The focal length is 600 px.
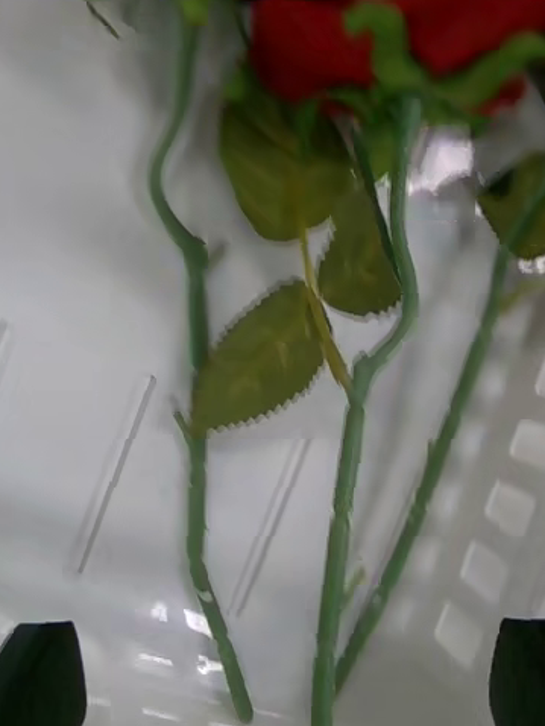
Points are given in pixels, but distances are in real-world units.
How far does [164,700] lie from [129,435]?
9.0 centimetres

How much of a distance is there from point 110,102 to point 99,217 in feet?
0.12

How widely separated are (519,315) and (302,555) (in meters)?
0.12

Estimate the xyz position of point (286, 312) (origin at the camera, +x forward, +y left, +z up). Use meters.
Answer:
(0.175, -0.004, 0.015)

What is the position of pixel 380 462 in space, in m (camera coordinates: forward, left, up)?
(0.227, -0.041, -0.037)

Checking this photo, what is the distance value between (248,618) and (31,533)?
8.1 centimetres

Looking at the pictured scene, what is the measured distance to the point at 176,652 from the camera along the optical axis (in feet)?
0.69

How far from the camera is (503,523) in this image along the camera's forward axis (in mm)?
216

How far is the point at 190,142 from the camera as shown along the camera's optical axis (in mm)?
191

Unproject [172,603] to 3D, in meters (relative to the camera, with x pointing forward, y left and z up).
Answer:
(0.210, 0.035, -0.084)

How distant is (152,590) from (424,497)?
107 mm

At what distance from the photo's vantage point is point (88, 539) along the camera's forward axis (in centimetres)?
20.1

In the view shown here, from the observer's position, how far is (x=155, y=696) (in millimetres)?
203

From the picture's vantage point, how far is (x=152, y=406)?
0.20 metres

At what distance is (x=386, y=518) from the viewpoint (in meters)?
0.23

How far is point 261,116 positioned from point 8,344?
10.7 cm

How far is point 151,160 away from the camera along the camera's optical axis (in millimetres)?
191

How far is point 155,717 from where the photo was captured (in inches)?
7.77
